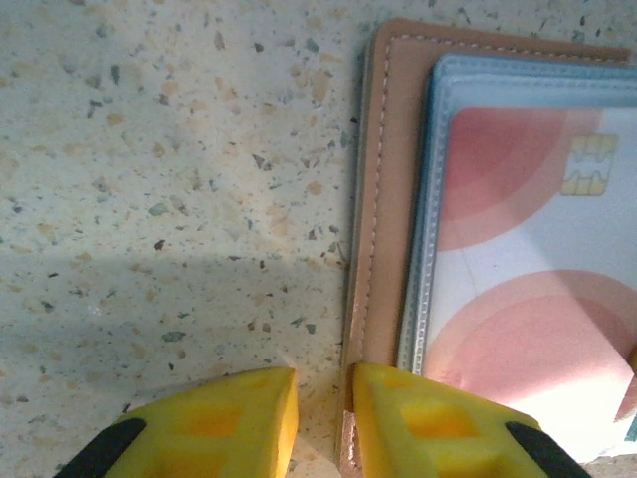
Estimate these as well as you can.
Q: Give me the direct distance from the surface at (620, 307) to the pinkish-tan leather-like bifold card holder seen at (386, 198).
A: around 6.3cm
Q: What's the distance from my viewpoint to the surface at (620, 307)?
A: around 9.1cm
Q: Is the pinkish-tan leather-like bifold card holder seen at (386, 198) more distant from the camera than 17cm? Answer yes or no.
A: no
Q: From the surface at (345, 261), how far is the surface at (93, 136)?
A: around 5.5cm
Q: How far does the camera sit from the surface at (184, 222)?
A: around 7.7cm
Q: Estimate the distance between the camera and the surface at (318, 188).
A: around 8.0cm
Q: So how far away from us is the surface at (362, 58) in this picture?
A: around 7.5cm
